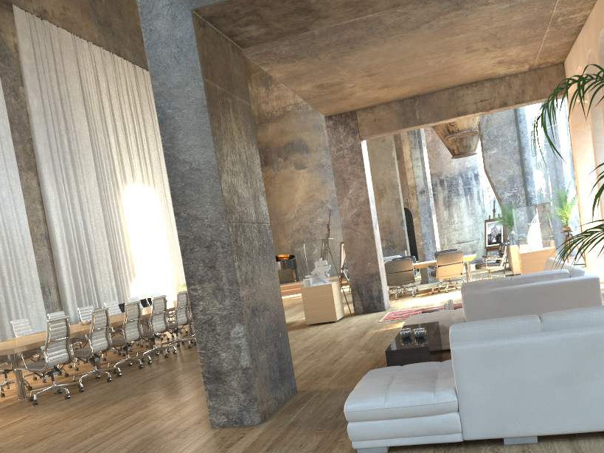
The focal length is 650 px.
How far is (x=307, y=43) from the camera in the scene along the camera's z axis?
27.4ft

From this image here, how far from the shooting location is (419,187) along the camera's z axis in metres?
18.4

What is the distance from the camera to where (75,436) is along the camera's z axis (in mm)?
5623

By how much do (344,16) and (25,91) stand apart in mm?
13297

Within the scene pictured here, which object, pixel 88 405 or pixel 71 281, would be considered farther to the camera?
pixel 71 281

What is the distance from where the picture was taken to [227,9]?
5.31m

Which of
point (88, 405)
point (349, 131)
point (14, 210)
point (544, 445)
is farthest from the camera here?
point (14, 210)

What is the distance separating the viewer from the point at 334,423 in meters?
4.75

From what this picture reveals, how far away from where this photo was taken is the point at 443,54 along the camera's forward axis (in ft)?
32.5

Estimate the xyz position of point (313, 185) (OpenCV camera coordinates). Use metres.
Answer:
(0.44, -1.62, 26.74)

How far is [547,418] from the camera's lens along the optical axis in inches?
142

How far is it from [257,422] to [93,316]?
445cm

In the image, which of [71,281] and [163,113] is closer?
[163,113]

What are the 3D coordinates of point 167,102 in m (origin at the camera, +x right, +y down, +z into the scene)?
(-1.06, -0.97, 5.26)

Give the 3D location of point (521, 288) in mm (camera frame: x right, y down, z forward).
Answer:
(2285, 644, 6785)

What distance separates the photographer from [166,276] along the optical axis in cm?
2215

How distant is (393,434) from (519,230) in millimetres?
55572

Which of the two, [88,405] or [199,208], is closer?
[199,208]

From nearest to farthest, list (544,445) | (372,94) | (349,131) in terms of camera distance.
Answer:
1. (544,445)
2. (372,94)
3. (349,131)

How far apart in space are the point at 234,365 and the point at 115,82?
1803 centimetres

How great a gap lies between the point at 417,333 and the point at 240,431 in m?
1.93

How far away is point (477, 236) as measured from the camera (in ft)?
82.7

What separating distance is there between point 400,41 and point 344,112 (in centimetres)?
380
